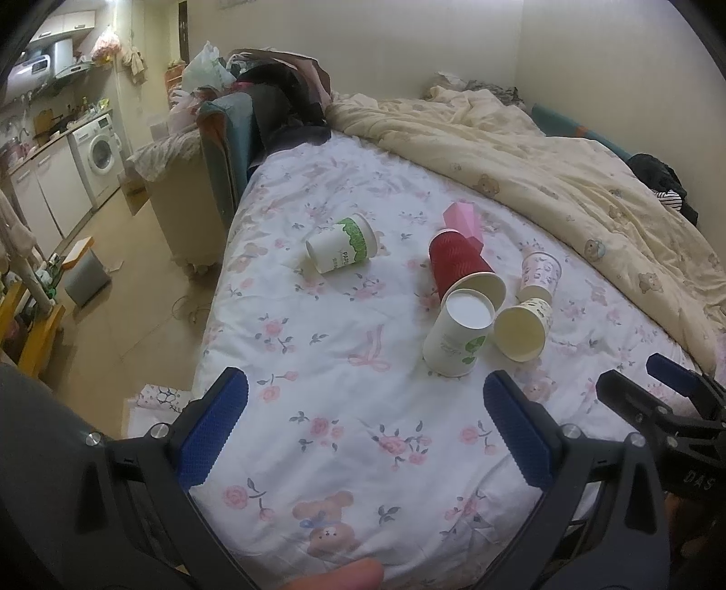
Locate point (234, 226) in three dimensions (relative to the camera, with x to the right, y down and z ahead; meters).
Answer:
(-0.250, -0.124, 0.484)

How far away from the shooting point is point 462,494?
0.19m

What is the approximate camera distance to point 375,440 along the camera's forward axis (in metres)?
0.23

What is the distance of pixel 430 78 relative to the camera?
129.5 centimetres

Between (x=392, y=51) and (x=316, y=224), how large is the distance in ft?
4.91

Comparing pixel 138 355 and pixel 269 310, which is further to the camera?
pixel 138 355

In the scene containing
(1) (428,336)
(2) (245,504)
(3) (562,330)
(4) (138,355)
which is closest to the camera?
(2) (245,504)

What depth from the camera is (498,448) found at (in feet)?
0.75

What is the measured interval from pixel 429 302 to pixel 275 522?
31.6cm

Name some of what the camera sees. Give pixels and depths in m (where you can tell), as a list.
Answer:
- red cup (461, 266): 0.323 m
- cream bear-print duvet (567, 173): 0.641 m
- yellow patterned cup (524, 329): 0.289 m
- floral bedsheet (345, 363): 0.296 m
- grey bin (84, 272)
- pink patterned cup (540, 275): 0.351 m

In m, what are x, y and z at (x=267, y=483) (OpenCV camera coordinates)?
(-0.081, 0.160, 0.182)

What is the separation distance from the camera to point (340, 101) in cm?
94.1

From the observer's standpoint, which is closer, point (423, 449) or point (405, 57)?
point (423, 449)

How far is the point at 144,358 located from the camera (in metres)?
0.76

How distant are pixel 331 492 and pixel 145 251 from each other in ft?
5.01

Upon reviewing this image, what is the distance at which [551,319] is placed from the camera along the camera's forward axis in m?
0.30

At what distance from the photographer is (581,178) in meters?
0.60

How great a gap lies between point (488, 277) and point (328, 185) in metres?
0.41
